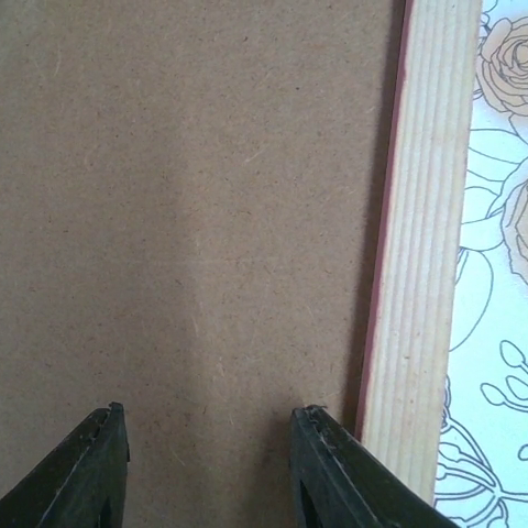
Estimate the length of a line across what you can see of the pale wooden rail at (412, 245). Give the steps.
True size ≈ 1.7 cm
Edge pixels: (380, 242), (457, 251)
Size in pixels = √((457 - 380)² + (251 - 242)²) = 78 px
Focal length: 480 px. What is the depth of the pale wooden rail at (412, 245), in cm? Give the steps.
Distance = focal length · true size / size in pixels = 480 · 1.7 / 78 = 10.5 cm
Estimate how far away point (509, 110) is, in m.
0.112
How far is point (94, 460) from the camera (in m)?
0.072
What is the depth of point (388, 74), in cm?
11.4
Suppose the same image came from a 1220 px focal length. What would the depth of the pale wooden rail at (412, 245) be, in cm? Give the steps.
Distance = focal length · true size / size in pixels = 1220 · 1.7 / 78 = 26.6 cm
